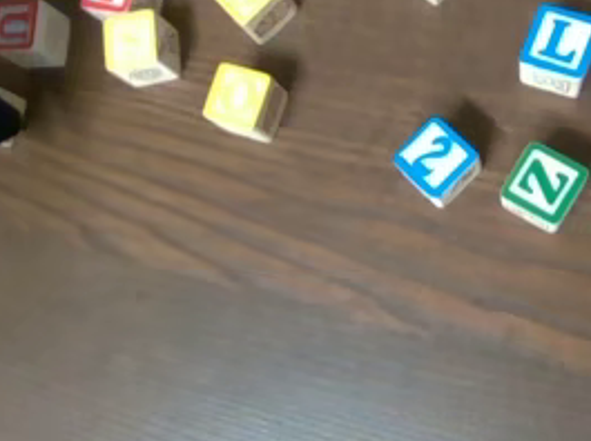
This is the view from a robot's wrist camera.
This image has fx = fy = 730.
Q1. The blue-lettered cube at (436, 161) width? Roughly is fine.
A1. 33mm

